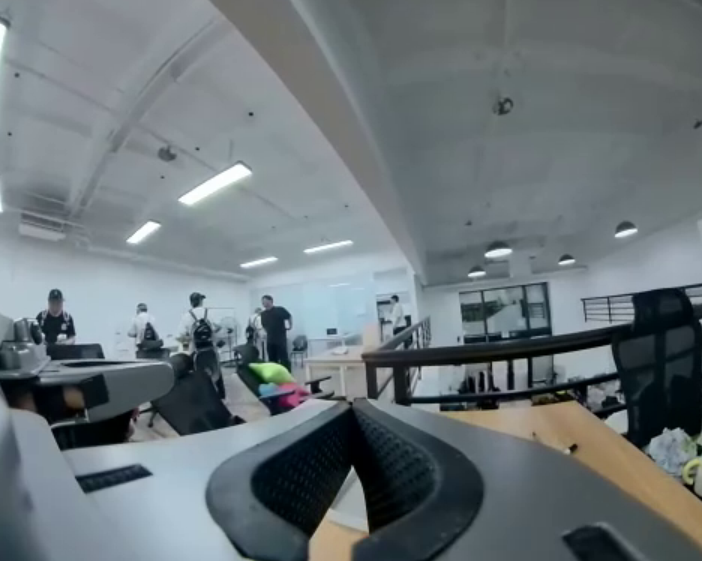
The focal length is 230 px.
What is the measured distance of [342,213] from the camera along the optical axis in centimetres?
521.8

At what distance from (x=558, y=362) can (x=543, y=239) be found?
399.2 centimetres

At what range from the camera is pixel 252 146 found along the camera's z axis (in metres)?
2.878

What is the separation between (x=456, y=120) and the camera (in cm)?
242.5

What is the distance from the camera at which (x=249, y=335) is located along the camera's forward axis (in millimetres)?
5467

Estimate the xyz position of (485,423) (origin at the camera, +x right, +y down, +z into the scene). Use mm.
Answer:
(485, 518, 663)

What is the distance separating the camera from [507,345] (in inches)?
33.21

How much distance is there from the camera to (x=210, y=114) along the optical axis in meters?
2.169

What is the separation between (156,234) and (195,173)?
8.631 feet

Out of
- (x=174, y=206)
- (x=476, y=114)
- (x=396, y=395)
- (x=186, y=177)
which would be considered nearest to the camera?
(x=396, y=395)

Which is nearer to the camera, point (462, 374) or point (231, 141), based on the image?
point (231, 141)

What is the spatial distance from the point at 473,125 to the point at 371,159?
88.85 inches

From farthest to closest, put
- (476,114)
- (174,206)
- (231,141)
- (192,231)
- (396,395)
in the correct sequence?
(192,231) > (174,206) > (231,141) > (476,114) > (396,395)

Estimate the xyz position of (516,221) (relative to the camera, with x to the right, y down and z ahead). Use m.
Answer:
(4.323, -1.587, 5.067)

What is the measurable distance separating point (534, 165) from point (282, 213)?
512.9 centimetres

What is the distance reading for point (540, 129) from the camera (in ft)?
7.571

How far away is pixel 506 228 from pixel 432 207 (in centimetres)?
271.7

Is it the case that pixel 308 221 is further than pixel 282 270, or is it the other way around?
pixel 282 270

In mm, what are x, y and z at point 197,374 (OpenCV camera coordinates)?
(-1013, 607, 1270)

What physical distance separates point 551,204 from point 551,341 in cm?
552.1

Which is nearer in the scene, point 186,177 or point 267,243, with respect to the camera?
point 186,177

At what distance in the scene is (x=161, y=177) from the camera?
3047 millimetres

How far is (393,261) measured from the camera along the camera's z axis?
5665 mm
